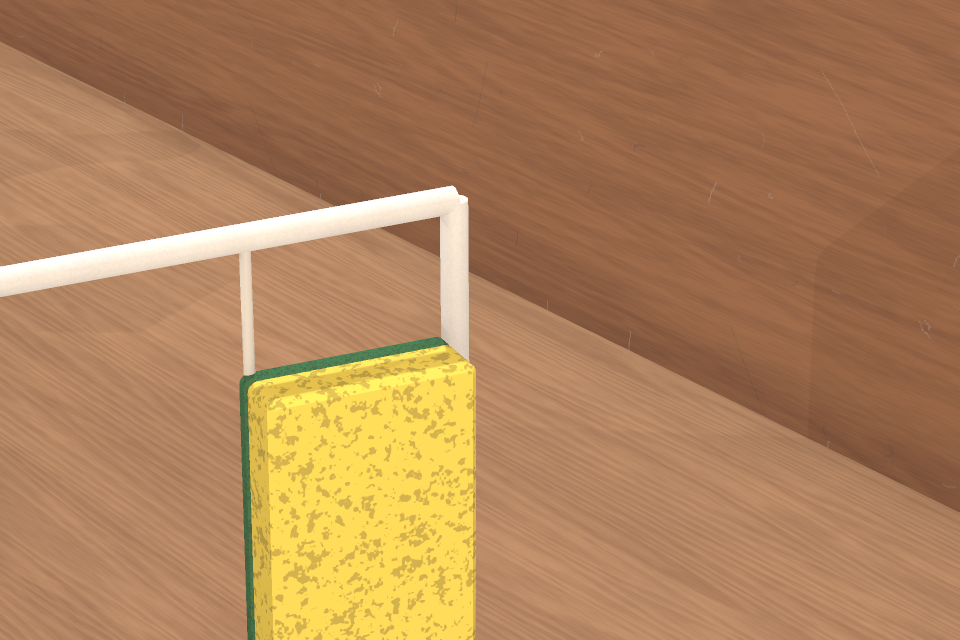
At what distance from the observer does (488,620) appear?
111.1cm

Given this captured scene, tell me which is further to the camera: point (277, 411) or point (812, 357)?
point (812, 357)

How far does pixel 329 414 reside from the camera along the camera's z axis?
924mm

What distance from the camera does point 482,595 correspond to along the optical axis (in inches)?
44.42

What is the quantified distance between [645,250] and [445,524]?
367mm

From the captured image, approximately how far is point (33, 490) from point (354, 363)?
12.02 inches

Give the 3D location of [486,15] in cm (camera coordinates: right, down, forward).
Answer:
(0.3, -13.5, 135.1)

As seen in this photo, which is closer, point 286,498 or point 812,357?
point 286,498

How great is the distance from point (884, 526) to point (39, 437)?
13.68 inches

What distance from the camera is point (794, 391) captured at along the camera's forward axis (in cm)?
124.8

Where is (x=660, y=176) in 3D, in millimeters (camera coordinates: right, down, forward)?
(76, -60, 1282)

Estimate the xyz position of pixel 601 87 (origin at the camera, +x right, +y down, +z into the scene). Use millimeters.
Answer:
(52, -99, 1298)

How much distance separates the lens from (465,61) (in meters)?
1.372

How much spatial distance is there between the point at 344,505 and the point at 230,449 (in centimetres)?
30.9

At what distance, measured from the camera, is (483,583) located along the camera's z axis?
1137 millimetres

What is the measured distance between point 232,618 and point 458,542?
0.578 ft

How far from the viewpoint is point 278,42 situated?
4.895 ft

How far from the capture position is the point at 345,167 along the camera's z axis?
147.3 centimetres

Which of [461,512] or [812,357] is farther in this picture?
[812,357]

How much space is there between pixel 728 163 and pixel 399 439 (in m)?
0.346

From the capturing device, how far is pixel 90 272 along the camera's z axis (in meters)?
0.894
